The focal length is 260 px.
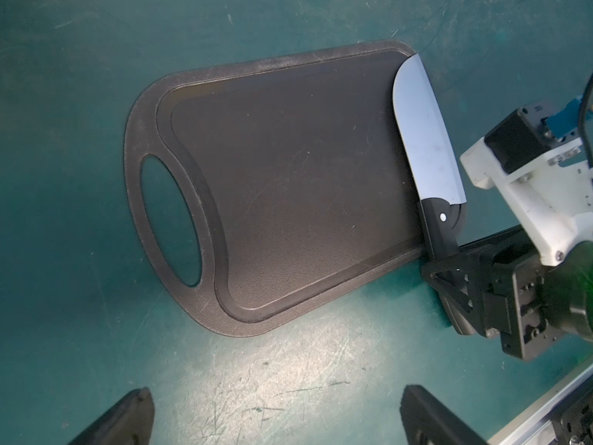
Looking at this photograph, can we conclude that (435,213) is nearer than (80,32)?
No

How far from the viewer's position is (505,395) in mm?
288

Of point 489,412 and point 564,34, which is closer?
point 489,412

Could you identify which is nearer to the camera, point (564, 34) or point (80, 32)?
point (80, 32)

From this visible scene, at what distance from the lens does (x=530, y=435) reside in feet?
0.949

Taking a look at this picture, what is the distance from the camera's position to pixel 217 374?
0.188 meters

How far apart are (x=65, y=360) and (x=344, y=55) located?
32.1 centimetres

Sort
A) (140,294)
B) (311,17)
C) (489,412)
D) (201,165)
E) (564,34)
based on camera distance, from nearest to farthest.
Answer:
(140,294)
(201,165)
(311,17)
(489,412)
(564,34)

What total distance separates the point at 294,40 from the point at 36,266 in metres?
0.258

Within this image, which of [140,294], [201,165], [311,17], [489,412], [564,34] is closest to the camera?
[140,294]

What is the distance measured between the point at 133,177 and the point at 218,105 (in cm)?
8.4

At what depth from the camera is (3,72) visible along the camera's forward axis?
0.532 feet

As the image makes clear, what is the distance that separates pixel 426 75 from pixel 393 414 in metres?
0.314

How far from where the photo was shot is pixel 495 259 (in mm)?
197

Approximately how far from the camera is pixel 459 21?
31.2 centimetres

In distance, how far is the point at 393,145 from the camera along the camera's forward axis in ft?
0.870

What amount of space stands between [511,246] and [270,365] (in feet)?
0.658

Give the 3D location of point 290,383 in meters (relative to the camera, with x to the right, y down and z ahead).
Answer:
(-0.005, 0.125, 0.207)

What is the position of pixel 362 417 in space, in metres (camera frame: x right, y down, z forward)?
(0.058, 0.164, 0.227)

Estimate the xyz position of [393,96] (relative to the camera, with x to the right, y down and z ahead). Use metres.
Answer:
(0.093, -0.114, 0.267)

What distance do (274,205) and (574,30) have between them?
0.478m

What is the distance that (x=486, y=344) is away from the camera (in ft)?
0.932

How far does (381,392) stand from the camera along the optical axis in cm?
23.6
